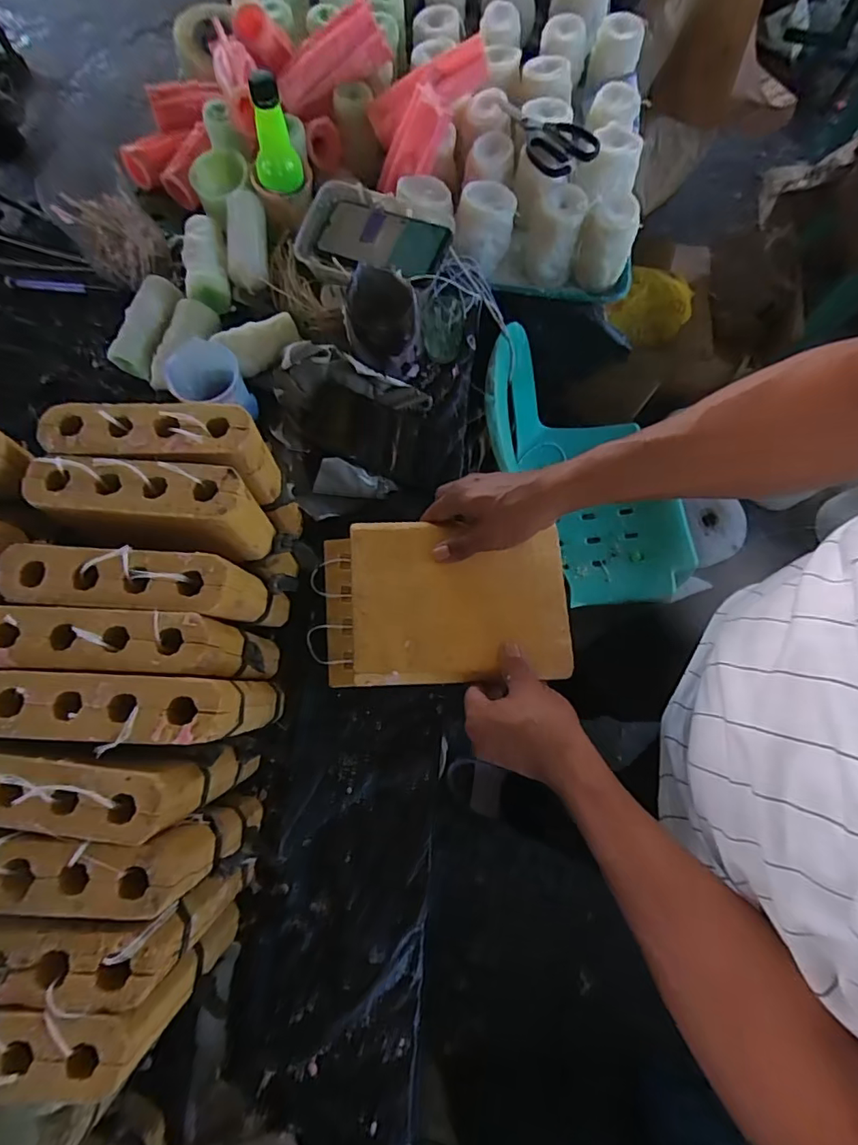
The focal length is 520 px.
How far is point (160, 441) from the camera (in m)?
0.419
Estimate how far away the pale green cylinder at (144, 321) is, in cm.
62.0
